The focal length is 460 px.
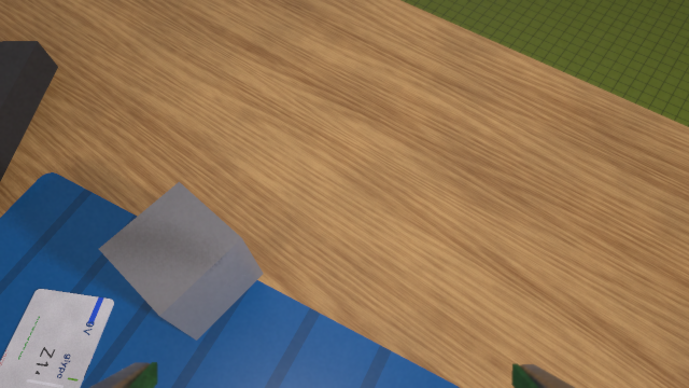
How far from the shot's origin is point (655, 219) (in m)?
0.293

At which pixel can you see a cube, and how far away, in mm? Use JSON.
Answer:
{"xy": [183, 261], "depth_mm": 237}

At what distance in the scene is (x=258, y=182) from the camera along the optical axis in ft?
1.061

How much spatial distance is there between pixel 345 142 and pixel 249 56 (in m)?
0.123

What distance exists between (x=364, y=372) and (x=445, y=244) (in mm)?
93

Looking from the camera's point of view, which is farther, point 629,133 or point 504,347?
point 629,133

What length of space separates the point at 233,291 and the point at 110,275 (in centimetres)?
8.8

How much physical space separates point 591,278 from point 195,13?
0.384 meters

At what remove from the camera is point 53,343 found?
27.4 centimetres

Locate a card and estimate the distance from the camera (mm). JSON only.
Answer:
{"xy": [54, 341], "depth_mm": 275}

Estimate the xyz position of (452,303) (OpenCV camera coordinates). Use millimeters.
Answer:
(64, 65, 273)

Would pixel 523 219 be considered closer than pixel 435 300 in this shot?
No

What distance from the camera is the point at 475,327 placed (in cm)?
26.6

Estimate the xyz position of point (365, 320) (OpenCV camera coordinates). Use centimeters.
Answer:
(1.2, 7.5, 27.1)

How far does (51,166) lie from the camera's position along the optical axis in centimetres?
34.1

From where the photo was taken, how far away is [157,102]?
1.202 ft

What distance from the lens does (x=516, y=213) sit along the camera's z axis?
300 millimetres

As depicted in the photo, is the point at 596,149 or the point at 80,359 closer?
the point at 80,359

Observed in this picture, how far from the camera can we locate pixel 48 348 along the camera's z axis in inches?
10.73
